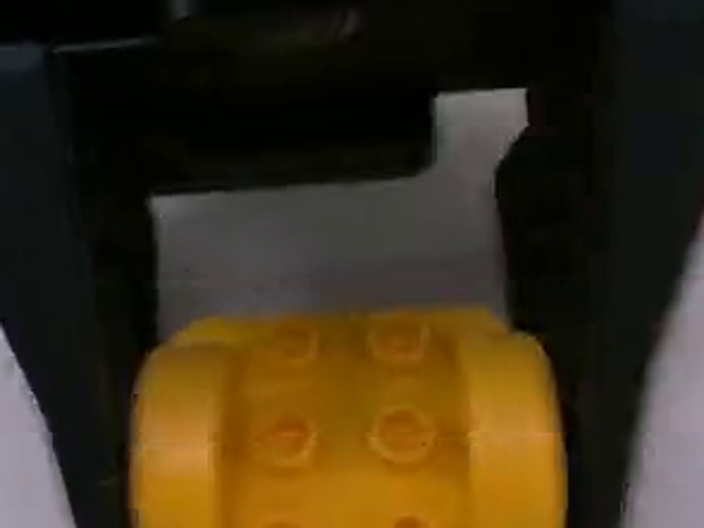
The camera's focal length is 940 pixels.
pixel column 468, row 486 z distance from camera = 12.3 cm
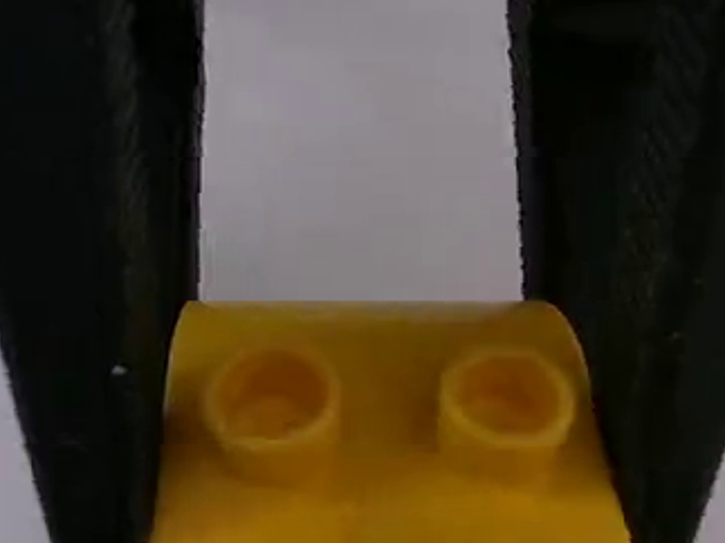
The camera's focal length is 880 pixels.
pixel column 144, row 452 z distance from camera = 5.9 cm
